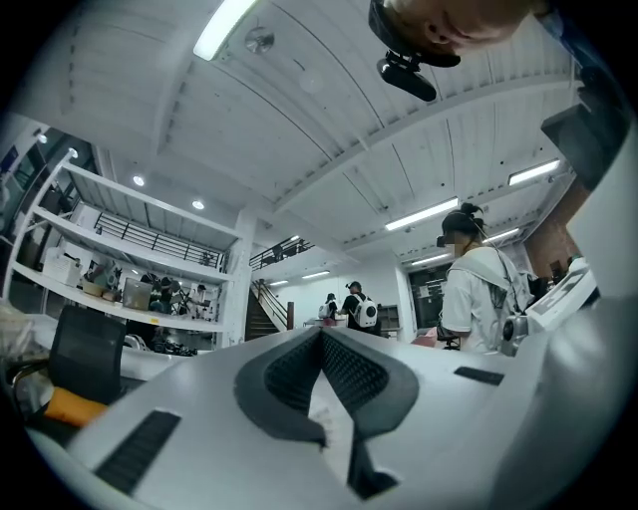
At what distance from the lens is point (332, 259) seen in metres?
4.683

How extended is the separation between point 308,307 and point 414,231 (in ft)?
13.211

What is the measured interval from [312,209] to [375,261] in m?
2.673

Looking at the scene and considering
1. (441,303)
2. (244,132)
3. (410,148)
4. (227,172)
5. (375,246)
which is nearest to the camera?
(244,132)

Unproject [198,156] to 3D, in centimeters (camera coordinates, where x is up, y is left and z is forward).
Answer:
(125.9, 154.0, 141.7)

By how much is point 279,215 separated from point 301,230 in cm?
53.4

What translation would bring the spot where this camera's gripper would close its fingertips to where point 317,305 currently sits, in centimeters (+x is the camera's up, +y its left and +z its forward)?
(-166.4, 6.6, 484.3)

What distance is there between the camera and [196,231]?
1224mm

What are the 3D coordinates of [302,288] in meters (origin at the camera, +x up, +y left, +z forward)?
(-1.242, 0.615, 5.454)

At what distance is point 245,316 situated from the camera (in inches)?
125.55

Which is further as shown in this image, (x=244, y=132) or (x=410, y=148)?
(x=410, y=148)

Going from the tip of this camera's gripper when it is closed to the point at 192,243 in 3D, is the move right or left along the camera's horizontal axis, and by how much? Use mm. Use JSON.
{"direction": "left", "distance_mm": 1433}

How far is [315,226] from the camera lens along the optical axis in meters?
3.040

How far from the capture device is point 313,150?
1.559 metres

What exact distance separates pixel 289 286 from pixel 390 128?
5521 millimetres

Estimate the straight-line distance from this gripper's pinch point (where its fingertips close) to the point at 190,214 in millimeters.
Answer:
1446

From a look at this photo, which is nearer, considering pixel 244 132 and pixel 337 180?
pixel 244 132

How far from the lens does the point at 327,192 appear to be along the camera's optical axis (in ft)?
7.199

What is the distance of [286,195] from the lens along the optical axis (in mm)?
2174

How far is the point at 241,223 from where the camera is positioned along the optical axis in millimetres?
1898

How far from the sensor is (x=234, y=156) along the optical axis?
1.531 meters

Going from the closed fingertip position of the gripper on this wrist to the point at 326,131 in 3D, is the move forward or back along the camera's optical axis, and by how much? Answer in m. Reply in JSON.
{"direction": "forward", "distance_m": 1.233}

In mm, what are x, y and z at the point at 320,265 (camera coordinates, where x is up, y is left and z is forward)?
(-365, -44, 5130)

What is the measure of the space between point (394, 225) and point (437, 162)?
112.3 cm

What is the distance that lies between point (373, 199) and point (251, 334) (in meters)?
4.227

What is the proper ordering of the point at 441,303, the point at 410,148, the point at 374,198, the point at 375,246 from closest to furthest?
the point at 410,148, the point at 374,198, the point at 375,246, the point at 441,303

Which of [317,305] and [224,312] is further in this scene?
[317,305]
